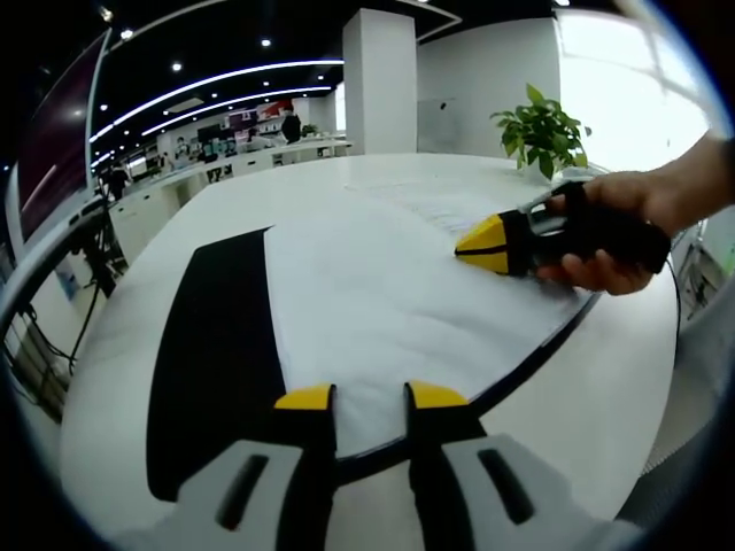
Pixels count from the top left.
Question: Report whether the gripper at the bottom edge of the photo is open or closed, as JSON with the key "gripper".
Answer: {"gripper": "open"}

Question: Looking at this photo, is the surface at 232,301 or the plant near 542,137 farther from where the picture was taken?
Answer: It's the plant near 542,137.

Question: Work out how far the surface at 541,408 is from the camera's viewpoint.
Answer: 10.0 cm.

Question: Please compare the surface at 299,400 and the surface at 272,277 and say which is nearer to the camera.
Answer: I'd say the surface at 299,400.

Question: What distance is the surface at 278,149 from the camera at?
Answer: I'd estimate 218.3 cm.

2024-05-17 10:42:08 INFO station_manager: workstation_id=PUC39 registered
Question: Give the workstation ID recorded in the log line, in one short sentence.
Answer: The workstation ID is PUC39.

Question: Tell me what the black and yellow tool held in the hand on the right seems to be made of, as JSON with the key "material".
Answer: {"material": "plastic"}

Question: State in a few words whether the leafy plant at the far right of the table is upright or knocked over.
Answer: Upright

